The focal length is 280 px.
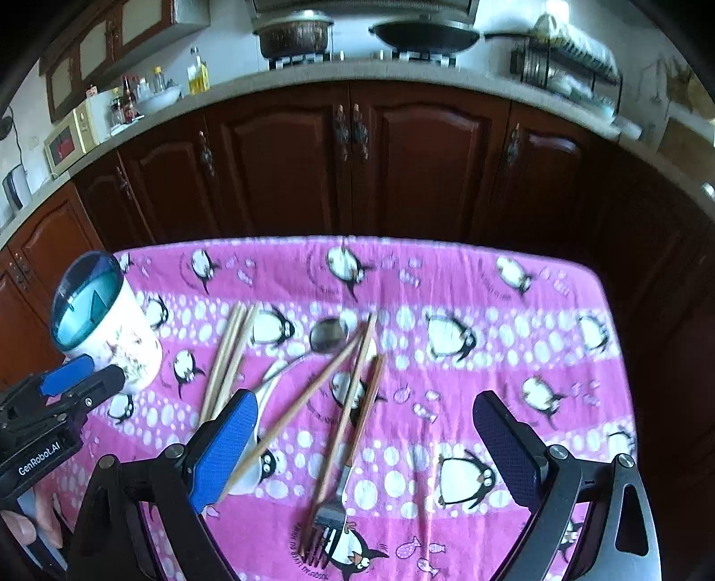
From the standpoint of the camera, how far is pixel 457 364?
0.256 metres

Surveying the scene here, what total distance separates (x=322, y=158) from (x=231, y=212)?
0.342 meters

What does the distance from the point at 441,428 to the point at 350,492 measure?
9.4 cm

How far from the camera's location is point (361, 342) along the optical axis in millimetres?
275

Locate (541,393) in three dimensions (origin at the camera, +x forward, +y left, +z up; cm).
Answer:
(22.7, -18.2, -7.6)

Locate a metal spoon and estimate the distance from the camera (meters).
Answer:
(329, 335), 0.281 meters

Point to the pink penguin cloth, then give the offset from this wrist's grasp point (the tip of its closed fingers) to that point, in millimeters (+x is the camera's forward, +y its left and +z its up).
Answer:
(447, 277), offset (155, -92, 79)

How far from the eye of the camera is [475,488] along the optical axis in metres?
0.180

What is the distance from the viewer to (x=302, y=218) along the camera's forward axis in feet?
2.528

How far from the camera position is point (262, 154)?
61.2 centimetres

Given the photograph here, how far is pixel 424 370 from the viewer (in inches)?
10.10

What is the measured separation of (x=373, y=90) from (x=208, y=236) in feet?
2.291

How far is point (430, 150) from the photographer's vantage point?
0.587 metres

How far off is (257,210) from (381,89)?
1.632ft

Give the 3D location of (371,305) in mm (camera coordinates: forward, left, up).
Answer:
(291, -12, 13)

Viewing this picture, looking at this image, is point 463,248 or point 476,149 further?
point 476,149

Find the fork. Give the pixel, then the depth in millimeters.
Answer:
[331, 523], 162 millimeters

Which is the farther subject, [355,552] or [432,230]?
[432,230]

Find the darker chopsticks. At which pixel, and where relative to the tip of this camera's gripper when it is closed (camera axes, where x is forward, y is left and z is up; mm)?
(348,402), offset (102, 11, -37)

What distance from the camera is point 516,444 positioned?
71 millimetres
